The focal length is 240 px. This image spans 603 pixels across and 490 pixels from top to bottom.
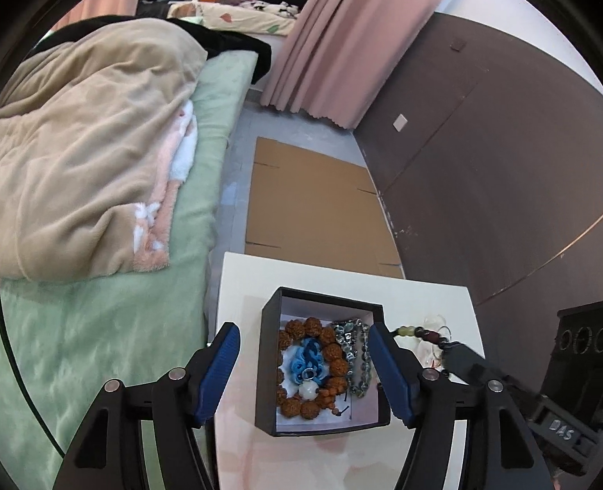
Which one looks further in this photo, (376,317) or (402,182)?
(402,182)

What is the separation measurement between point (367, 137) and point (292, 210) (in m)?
0.867

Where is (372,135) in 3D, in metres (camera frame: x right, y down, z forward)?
(0.441, -0.695, 1.359)

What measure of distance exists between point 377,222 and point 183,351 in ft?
3.465

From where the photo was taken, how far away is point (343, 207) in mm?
1069

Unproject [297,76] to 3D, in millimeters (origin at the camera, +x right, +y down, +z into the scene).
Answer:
(-27, -966, 1133)

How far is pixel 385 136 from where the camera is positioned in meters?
1.240

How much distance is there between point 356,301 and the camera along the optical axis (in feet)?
0.680

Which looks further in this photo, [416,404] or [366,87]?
[366,87]

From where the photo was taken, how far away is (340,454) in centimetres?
16.6

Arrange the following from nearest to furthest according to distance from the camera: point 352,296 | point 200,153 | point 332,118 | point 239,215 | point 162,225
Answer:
point 162,225, point 352,296, point 200,153, point 239,215, point 332,118

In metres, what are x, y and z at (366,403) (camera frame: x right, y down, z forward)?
(0.060, 0.145, 0.180)

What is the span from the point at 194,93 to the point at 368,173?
1.116 m

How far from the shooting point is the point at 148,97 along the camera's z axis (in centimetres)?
26.7

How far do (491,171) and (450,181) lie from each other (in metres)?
0.194

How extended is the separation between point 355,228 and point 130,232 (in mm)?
928

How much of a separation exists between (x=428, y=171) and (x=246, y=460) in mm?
1110

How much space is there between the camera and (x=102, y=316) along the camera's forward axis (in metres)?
0.159

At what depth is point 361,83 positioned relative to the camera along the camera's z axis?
119.0 centimetres

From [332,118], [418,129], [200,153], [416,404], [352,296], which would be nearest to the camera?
[416,404]

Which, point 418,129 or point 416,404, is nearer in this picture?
point 416,404

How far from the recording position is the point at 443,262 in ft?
2.611

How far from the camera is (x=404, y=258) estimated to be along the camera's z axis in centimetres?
100.4
